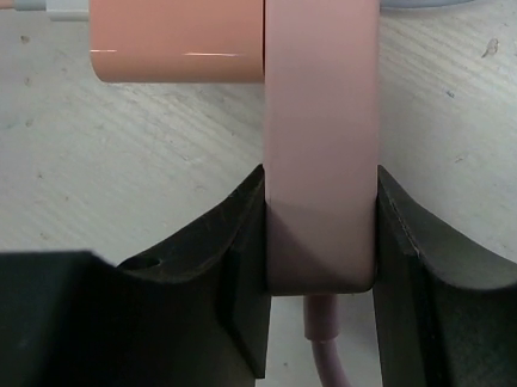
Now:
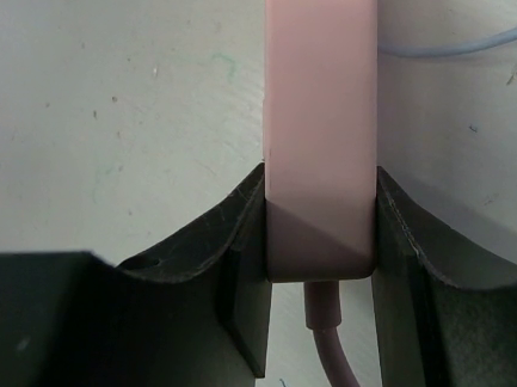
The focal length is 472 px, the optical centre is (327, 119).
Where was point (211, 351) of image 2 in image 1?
on the gripper
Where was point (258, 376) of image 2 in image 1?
on the gripper
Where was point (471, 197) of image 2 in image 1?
[440, 157]
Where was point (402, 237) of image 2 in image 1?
on the gripper
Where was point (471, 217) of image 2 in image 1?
[438, 176]
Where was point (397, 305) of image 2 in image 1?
on the gripper
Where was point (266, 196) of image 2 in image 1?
on the gripper
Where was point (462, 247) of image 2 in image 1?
on the gripper
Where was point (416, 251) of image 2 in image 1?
on the gripper
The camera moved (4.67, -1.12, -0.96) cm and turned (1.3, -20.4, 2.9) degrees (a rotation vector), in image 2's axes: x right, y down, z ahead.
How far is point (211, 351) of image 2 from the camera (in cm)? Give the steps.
In image 1: it moves with the camera, so can't triangulate
Estimated depth ≈ 6.6 cm
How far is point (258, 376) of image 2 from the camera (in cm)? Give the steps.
In image 1: it moves with the camera, so can't triangulate
Estimated depth ≈ 11.0 cm
